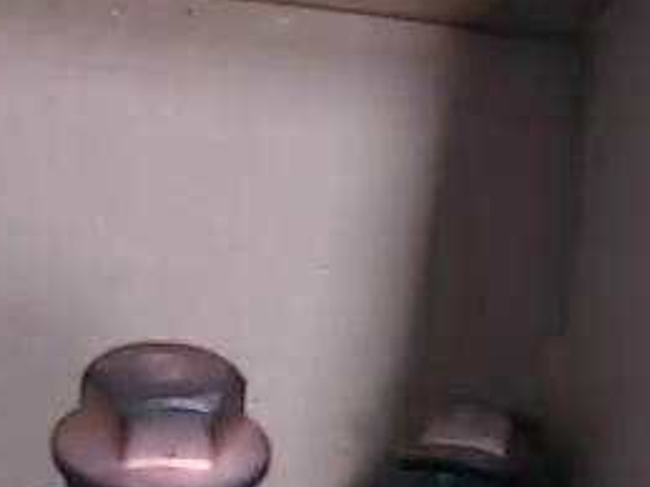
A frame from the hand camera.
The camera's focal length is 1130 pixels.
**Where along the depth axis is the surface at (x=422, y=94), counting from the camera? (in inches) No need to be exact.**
That's 7 in.

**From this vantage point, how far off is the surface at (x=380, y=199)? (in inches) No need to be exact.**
7 in.

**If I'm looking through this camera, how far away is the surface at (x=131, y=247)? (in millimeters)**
That's 175 mm.

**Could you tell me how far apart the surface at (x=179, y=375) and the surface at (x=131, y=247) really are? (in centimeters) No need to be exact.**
Straight line: 7 cm.

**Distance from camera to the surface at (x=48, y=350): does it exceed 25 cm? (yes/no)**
no

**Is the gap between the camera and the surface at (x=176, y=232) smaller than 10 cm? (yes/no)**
no

